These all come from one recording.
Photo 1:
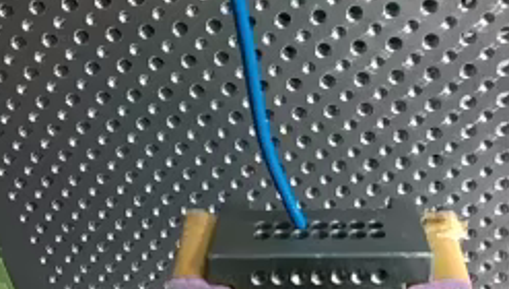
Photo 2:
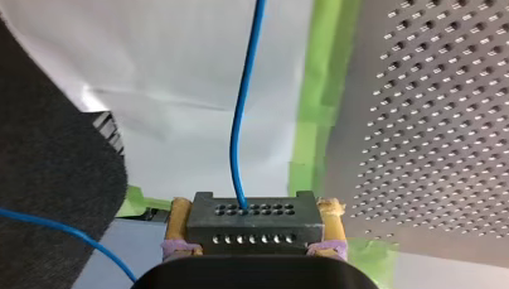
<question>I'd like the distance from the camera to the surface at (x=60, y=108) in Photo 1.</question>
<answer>The surface at (x=60, y=108) in Photo 1 sits about 40.2 centimeters away.</answer>
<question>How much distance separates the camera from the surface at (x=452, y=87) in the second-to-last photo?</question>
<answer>It's about 34.7 centimeters away.</answer>
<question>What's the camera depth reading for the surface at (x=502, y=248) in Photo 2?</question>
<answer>The depth is 49.2 centimeters.</answer>
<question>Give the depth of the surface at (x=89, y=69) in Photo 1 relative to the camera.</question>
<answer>Roughly 38.5 centimeters from the viewpoint.</answer>
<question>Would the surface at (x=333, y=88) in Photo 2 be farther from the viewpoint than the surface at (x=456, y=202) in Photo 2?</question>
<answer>no</answer>
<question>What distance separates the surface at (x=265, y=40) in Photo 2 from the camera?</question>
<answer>The camera is 37.9 centimeters from the surface at (x=265, y=40) in Photo 2.</answer>
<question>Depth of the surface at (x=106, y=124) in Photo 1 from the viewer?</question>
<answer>It's about 40.3 centimeters away.</answer>
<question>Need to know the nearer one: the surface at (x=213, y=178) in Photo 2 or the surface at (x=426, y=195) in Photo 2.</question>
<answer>Looks like the surface at (x=426, y=195) in Photo 2.</answer>
